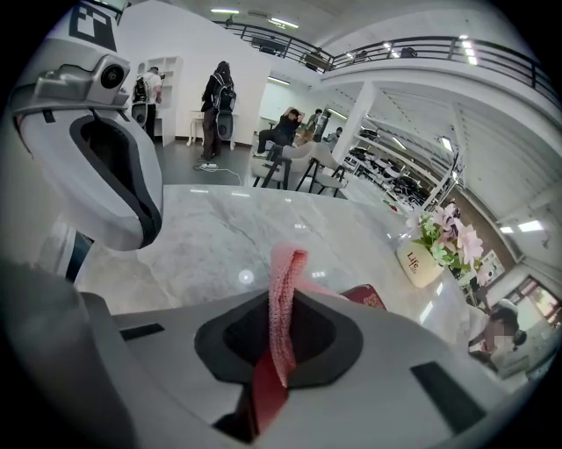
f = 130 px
**The cloth at (284, 290) and the book at (367, 300): which is further from the camera?**
the book

**Quick check: how far is the cloth at (284, 290) from the book at (367, 300)? A rough figure will do.**
around 11 centimeters

**How much is the distance from pixel (327, 243) to pixel (365, 113)? A rough figure will do.**
around 343 centimeters

**Range to pixel (327, 243)? A rough figure will do.**
around 24 centimeters

